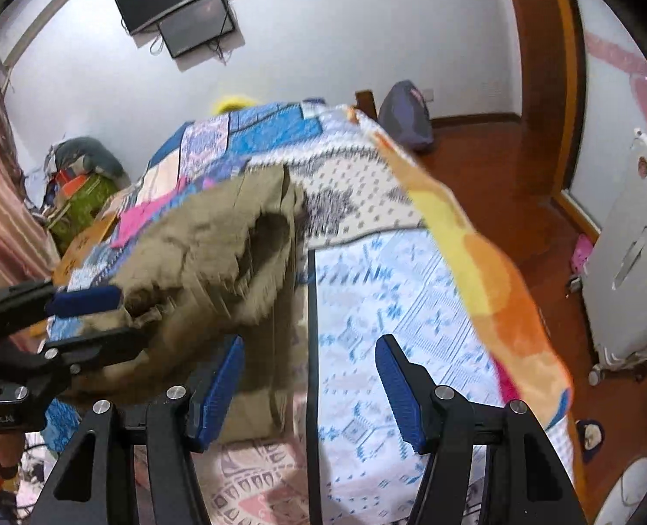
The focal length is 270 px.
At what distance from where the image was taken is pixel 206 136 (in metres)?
0.72

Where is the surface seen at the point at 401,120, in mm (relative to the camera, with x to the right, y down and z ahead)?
(463, -829, 1357)

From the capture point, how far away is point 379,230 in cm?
27.7

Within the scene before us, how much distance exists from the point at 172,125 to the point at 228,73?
0.49m

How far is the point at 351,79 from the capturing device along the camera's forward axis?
54.82 inches

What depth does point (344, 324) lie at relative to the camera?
0.692 ft

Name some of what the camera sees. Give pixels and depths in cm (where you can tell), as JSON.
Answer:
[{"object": "dark bag", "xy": [406, 113], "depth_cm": 134.2}, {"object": "orange-yellow blanket", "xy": [484, 265], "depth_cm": 23.8}, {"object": "pants", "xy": [211, 265]}]

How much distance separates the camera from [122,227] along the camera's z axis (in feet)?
1.99

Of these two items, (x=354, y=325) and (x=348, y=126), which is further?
(x=348, y=126)

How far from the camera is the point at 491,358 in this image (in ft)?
0.52

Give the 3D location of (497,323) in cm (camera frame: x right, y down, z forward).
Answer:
(16.1, 5.3, 20.3)

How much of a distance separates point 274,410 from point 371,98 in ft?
3.63

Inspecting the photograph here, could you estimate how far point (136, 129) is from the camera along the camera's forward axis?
4.249 feet

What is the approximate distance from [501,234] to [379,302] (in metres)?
1.00

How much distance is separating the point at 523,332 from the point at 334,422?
0.657 ft

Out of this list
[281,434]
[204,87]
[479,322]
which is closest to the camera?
[281,434]

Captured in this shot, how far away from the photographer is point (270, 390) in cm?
16.0

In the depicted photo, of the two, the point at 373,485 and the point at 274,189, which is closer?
the point at 373,485
